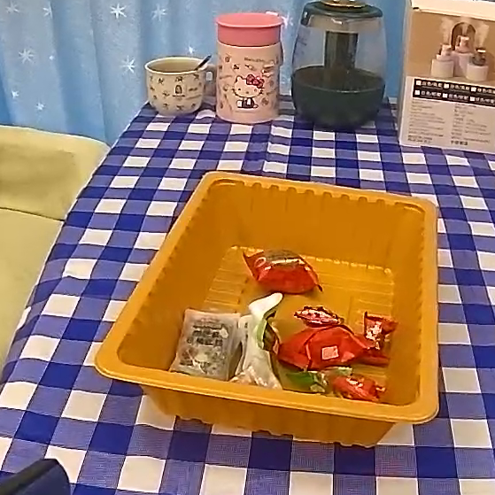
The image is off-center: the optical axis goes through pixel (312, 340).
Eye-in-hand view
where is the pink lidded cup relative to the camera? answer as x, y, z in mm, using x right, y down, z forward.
(-50, -310, 831)
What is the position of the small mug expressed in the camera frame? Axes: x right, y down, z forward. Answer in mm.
(-147, -294, 851)
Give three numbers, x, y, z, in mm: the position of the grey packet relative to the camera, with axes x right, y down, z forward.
(-59, 29, 484)
